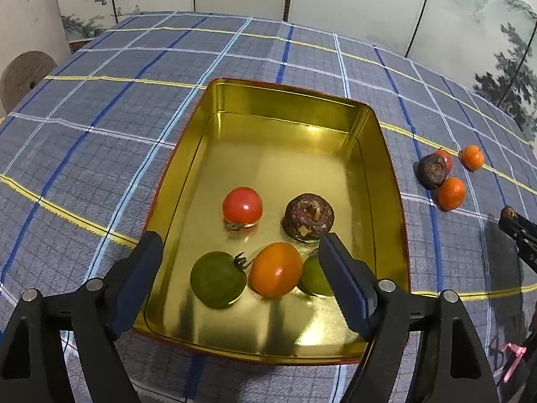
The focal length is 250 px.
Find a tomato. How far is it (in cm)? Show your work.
Position in the image: (241, 205)
Edges: (239, 187), (245, 227)
Size in pixels = sqrt((245 - 239)^2 + (227 - 187)^2) = 40 px
Physical size ≈ 3.0 cm
Depth = focal length * physical size / size in pixels = 250 * 3.0 / 40 = 18.8 cm
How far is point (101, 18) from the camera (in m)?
1.077
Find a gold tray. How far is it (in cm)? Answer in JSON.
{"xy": [283, 142], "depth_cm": 25.4}
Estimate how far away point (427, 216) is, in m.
0.203
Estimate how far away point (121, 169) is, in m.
0.227
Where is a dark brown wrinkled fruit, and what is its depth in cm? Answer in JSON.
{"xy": [432, 167], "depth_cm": 21.6}
